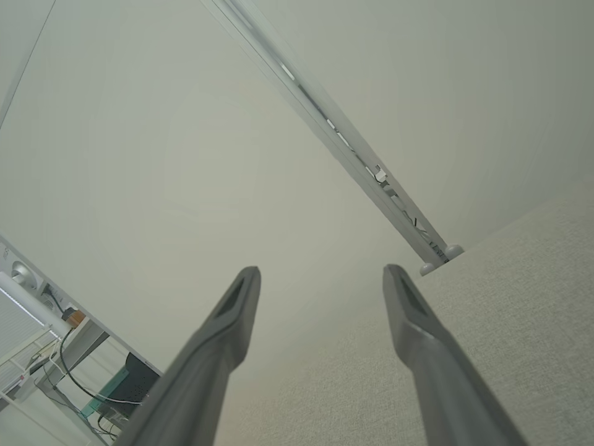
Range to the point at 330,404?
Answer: 0.356 metres
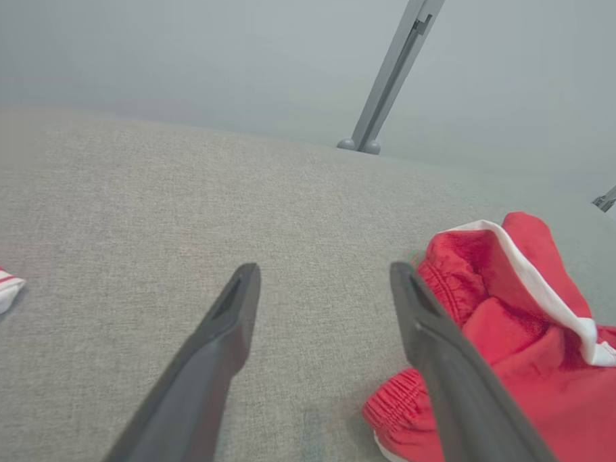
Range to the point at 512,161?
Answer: 0.881 metres
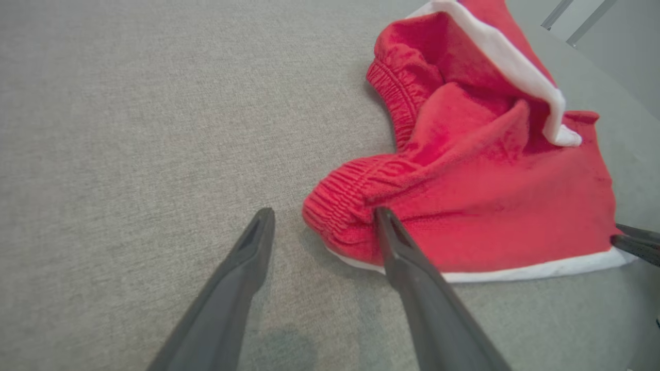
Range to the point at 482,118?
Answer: 0.145 metres
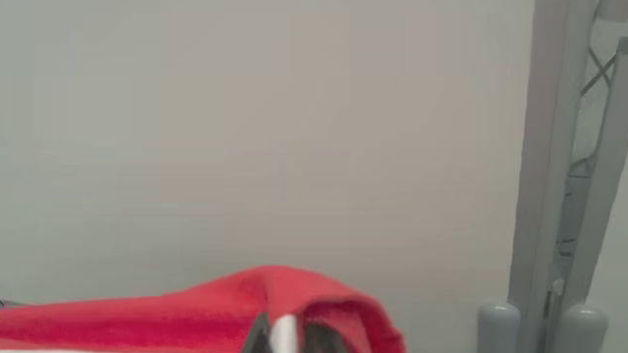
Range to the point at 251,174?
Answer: 0.478 metres
